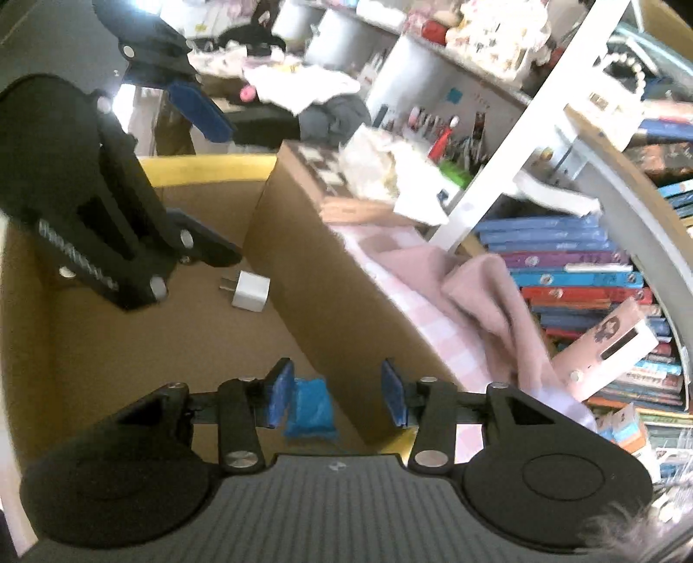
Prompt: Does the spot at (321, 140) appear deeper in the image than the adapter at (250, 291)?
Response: Yes.

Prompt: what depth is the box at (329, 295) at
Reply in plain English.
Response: The box at (329, 295) has a depth from the camera of 245 millimetres.

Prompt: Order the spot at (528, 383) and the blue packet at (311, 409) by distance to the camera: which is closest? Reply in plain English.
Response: Of the spot at (528, 383) and the blue packet at (311, 409), nearest the camera position is the blue packet at (311, 409).

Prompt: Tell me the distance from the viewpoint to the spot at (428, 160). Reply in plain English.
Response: The spot at (428, 160) has a depth from the camera of 435 millimetres.

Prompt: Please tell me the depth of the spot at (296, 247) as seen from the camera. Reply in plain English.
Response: The spot at (296, 247) has a depth from the camera of 264 millimetres.

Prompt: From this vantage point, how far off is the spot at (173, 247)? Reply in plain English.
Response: The spot at (173, 247) sits 106 millimetres from the camera.

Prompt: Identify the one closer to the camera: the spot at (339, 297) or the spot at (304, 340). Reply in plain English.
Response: Of the spot at (339, 297) and the spot at (304, 340), the camera is closer to the spot at (339, 297).

